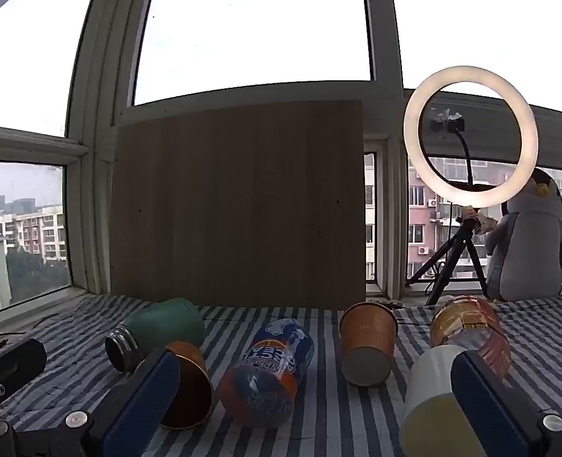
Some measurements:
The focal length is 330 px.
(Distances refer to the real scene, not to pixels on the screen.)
Give an estimate of the distance between point [34, 246] and point [553, 56]. Answer in a sentence.
That's roughly 1421 mm.
Under 300 mm from the camera, point [352, 229]?
no
What is the depth value of point [553, 56]? Tell me briefly.
Close to 567 mm.
Along the viewing direction, how far away is point [551, 63]? Answer in a sentence.
Point [551, 63] sits about 571 mm away.
Which of point [94, 239] and point [329, 293] is at the greater distance from the camera? Answer in a sentence.
Point [94, 239] is further.
Need depth of point [288, 39] from the camera. Tell me briefly.
638 mm, roughly.
Between point [329, 293] and point [94, 239], what's the distance? Answer in a sentence.
The distance is about 564 mm.
